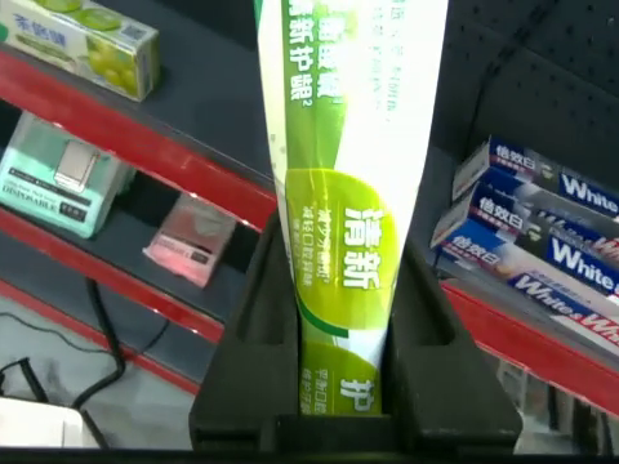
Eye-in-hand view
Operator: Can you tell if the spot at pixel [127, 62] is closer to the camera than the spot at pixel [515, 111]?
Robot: yes
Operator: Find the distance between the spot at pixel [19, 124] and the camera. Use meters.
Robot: 0.676
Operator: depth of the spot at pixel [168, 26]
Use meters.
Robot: 0.402
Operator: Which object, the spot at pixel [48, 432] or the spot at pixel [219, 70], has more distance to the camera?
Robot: spot at pixel [48, 432]
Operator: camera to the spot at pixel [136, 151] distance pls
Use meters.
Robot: 0.350
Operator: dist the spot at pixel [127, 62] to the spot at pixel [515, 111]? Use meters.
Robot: 0.418
